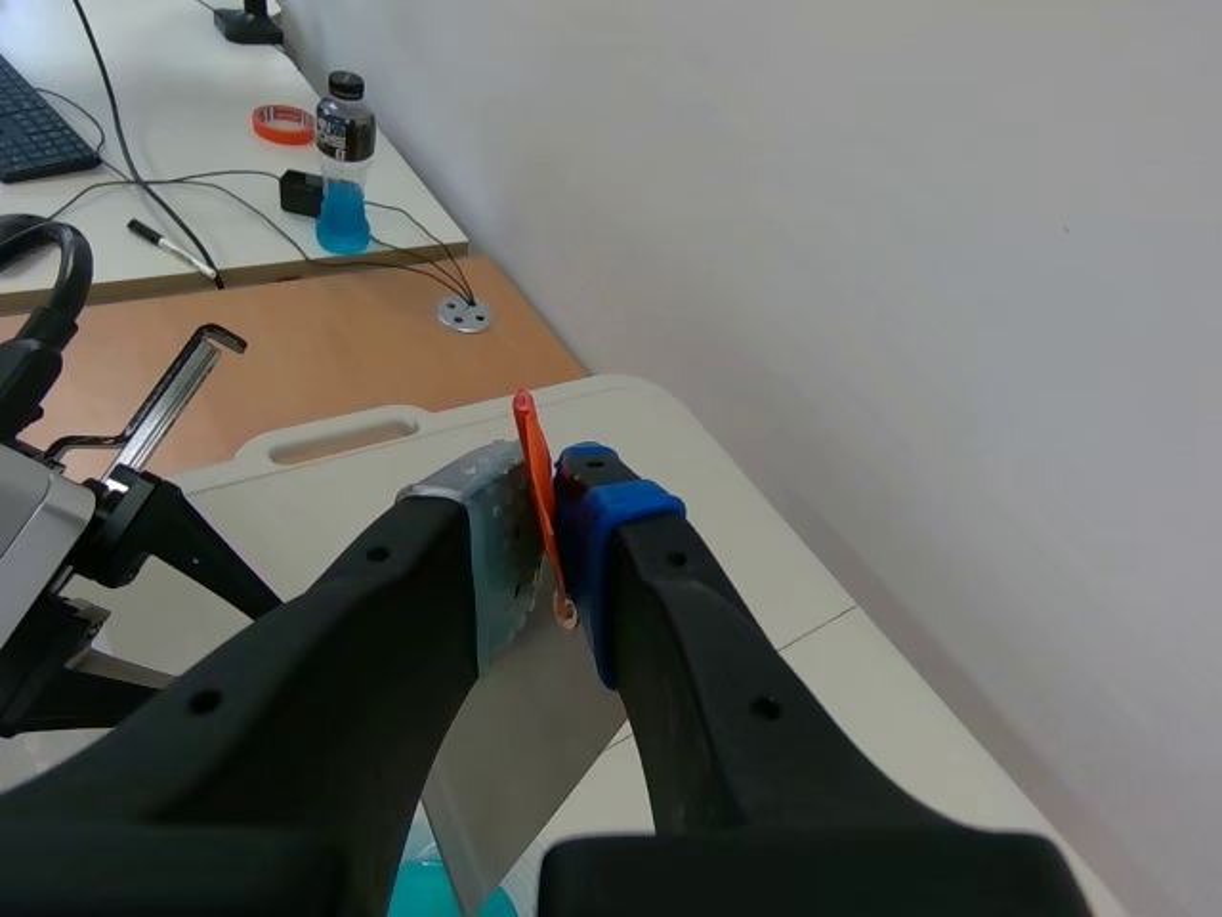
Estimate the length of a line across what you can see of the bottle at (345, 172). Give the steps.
Actual span ≈ 22.0 cm
Edge pixels: (345, 71), (345, 253)
Apparent span = 253 − 71 = 182 px
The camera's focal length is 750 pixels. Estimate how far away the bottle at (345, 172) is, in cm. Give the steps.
Depth = focal length × actual span / apparent span = 750 × 22.0 / 182 = 90.7 cm
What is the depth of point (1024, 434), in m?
0.546
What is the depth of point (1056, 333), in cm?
51.1
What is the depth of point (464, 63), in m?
0.996
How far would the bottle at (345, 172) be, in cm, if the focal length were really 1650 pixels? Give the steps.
Depth = focal length × actual span / apparent span = 1650 × 22.0 / 182 = 199.5 cm
